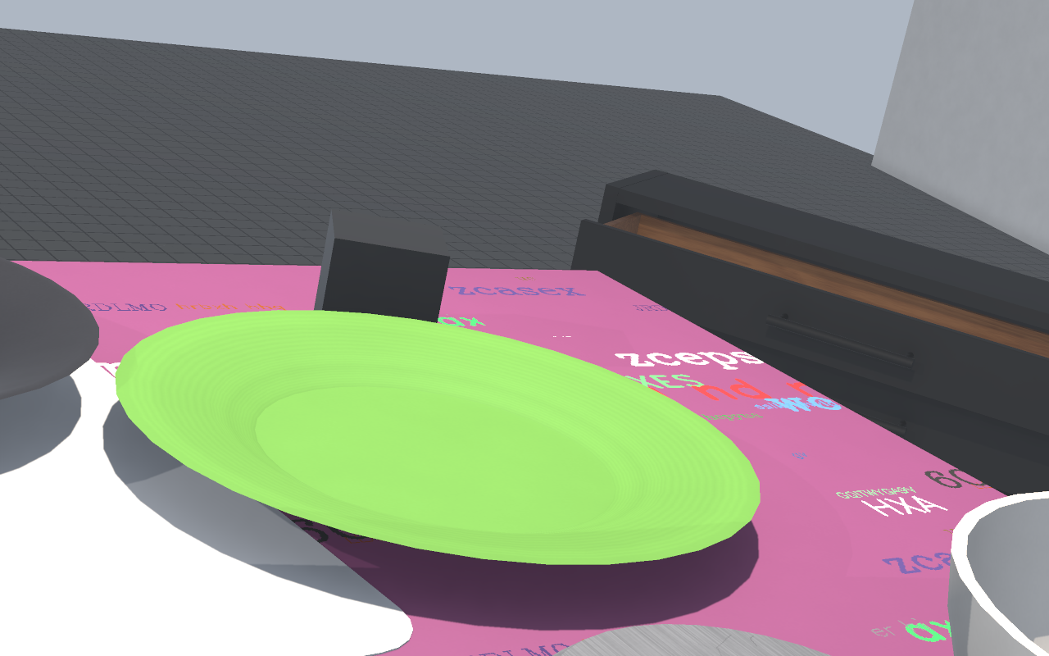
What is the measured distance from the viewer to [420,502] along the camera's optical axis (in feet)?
1.457

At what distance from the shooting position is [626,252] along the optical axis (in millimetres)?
1973

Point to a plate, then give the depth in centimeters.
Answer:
[438, 437], 49.0 centimeters

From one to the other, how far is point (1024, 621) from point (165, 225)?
3.127m

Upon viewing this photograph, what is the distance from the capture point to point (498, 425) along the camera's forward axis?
0.508 metres

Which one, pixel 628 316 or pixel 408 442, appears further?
pixel 628 316

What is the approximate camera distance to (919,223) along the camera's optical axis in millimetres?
4950

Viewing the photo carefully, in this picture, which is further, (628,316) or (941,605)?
(628,316)

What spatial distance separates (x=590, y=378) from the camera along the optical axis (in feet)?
1.764

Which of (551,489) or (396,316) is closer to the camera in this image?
(551,489)

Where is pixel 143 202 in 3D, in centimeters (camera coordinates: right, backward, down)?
(-74.6, -352.9, -24.7)

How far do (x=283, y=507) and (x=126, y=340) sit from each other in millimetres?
147

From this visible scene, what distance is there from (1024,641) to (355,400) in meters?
0.237

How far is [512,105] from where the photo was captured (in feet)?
17.876

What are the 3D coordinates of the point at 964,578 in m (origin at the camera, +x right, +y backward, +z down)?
(0.082, -0.335, 0.047)

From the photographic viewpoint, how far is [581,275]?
2.316ft

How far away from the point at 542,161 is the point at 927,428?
284.2 centimetres

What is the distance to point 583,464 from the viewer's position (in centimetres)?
49.2
